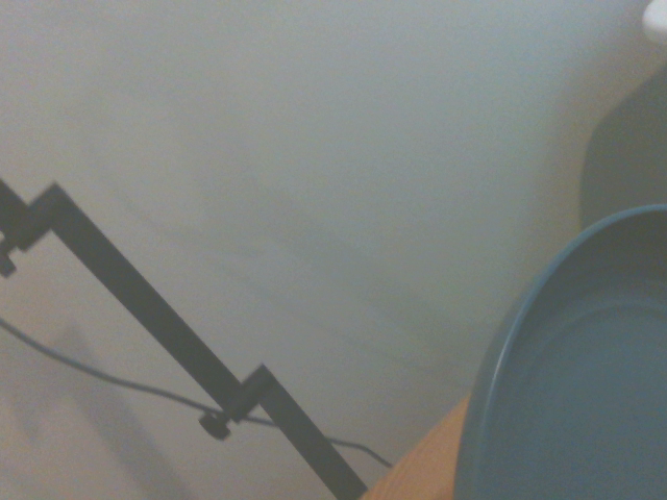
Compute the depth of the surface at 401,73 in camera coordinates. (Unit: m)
0.684 m
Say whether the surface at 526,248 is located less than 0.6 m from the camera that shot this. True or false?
False
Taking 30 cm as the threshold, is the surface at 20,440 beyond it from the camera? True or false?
True
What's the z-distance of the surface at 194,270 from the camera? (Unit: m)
0.662 m
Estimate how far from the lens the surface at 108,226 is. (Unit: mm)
602 mm
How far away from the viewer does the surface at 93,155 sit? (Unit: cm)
57.1 cm
